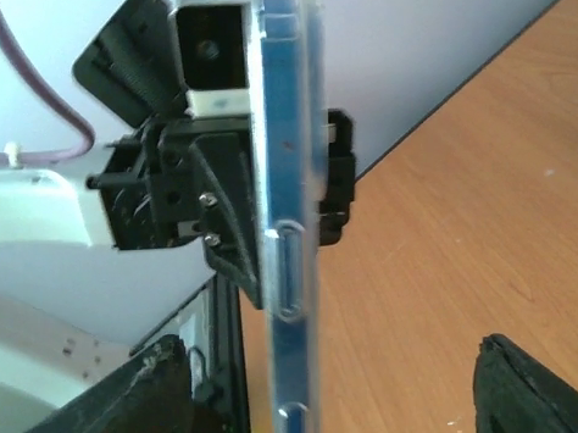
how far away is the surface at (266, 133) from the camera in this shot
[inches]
The camera is 3.4 inches from the surface at (266, 133).
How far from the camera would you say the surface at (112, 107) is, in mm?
It's roughly 293 millimetres from the lens.
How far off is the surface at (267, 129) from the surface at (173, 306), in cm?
My estimate is 81.1 centimetres.
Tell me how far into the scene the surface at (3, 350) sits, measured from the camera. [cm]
It's roughly 42.4 centimetres from the lens.
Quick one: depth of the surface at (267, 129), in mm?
That's 87 millimetres.
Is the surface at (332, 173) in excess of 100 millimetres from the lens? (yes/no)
yes
